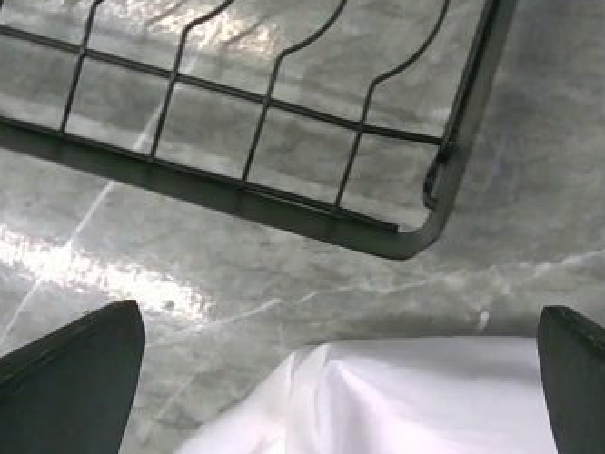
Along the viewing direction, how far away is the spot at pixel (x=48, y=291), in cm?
31.1 centimeters
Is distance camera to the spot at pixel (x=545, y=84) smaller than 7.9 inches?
no
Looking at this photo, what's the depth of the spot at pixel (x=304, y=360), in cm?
28.1 centimeters
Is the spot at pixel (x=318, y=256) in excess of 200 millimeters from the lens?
yes
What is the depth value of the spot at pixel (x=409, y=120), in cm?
27.8 centimeters
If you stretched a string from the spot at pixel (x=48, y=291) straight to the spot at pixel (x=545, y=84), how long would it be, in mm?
221 millimeters
